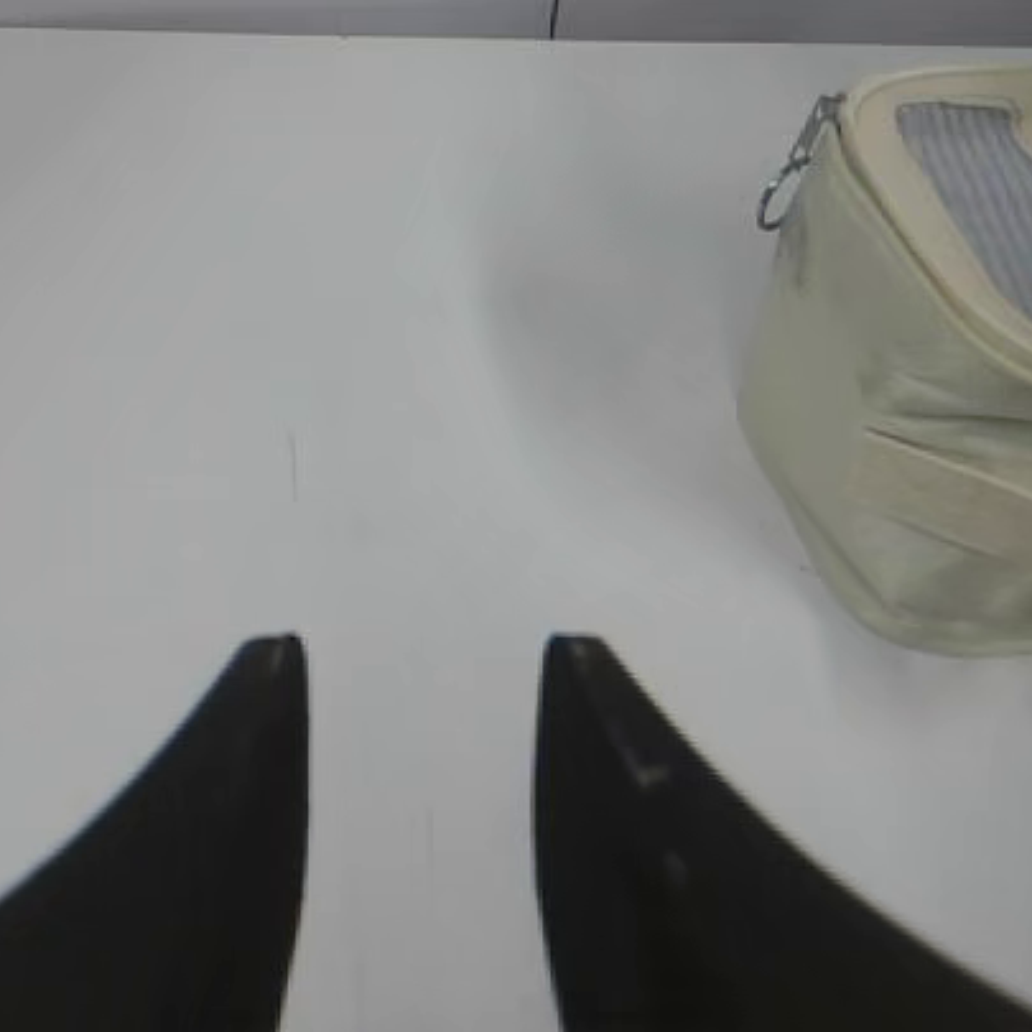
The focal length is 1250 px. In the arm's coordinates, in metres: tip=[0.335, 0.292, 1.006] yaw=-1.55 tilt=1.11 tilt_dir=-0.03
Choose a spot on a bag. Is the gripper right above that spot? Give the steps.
Bag: pixel (979, 396)
Going straight down, the gripper lands: below the picture
Error right in the picture: about 0.142 m
Error up in the picture: about 0.141 m
Picture right, in the arm's axes = (cos(yaw), sin(yaw)) = (cos(-1.55), sin(-1.55)) = (0.021, -1.000)
Picture up, in the arm's axes = (-sin(yaw), cos(yaw)) = (1.000, 0.021)
Move = error right * picture right + error up * picture up = 0.142 * (0.021, -1.000) + 0.141 * (1.000, 0.021) = (0.144, -0.139) m
New position = tip + move = (0.335, 0.292) + (0.144, -0.139) = (0.479, 0.153) m
Distance to move = sqrt(0.144^2 + (-0.139)^2) = 0.200 m
Lined up (within 0.02 m)? 0.200 >= 0.02, so no
